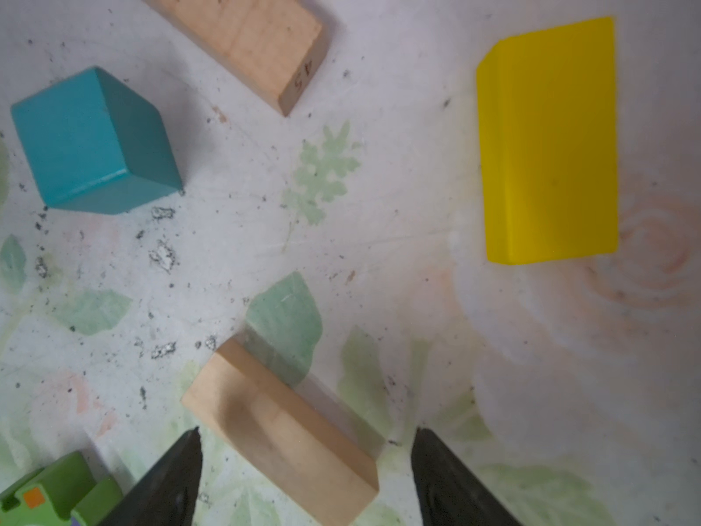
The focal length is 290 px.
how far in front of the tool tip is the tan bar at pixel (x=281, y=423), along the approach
0.4 inches ahead.

